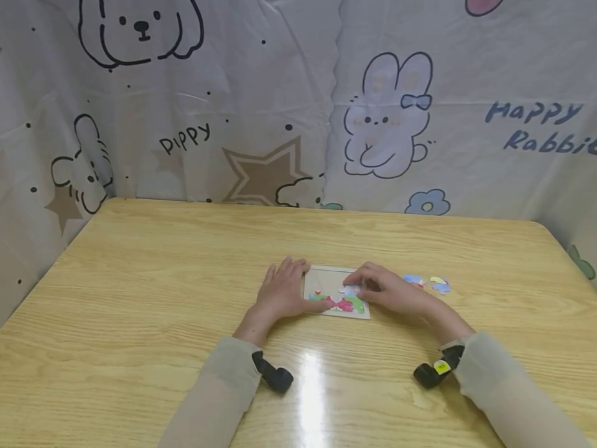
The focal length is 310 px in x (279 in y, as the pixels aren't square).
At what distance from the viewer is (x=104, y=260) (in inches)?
22.11

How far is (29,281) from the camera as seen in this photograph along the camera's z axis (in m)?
0.497

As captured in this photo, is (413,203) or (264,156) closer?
(264,156)

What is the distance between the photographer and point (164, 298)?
0.513 meters

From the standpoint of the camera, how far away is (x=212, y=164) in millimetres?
639

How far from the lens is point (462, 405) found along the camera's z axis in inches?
16.92

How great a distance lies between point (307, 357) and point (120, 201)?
0.579 m

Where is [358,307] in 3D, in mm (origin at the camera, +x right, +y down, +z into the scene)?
(100, 156, 528)

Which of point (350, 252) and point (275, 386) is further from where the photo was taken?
point (350, 252)

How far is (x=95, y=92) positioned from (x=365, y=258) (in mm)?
640

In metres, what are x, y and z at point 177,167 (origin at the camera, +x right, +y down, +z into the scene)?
(-0.275, -0.143, 0.669)

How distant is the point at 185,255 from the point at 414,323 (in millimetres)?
431

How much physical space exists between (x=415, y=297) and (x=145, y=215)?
1.901 ft

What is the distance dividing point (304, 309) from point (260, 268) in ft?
0.438

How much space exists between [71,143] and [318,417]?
2.296ft

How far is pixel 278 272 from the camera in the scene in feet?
1.808

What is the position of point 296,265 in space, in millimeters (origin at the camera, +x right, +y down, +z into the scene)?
(-4, 83, 551)

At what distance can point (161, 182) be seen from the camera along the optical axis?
0.695m

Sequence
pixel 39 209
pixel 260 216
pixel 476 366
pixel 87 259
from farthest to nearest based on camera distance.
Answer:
pixel 260 216
pixel 87 259
pixel 39 209
pixel 476 366

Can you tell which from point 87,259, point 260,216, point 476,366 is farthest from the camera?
point 260,216

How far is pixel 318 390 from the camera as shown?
426mm

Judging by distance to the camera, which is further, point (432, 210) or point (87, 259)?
point (432, 210)

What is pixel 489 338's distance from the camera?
1.333 ft
